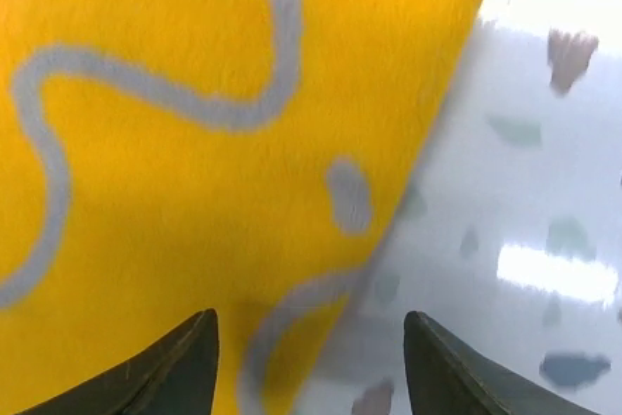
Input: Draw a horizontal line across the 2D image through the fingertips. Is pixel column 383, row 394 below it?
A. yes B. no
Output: A
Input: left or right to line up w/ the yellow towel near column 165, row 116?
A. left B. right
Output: A
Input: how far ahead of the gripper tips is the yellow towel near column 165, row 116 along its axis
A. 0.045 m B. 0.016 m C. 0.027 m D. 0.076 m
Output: A
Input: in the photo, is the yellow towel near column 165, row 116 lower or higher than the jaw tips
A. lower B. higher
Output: B
